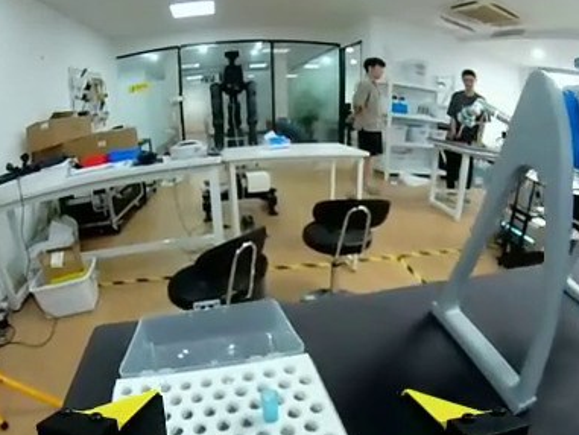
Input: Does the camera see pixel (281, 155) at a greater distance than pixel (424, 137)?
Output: no
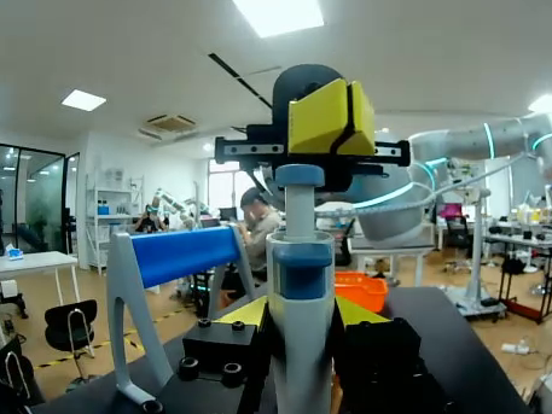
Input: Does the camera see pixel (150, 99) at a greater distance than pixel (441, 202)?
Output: no
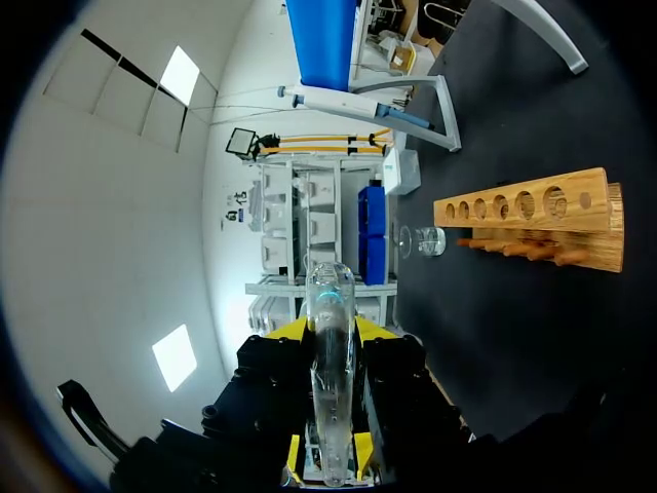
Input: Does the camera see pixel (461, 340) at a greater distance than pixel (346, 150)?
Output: no
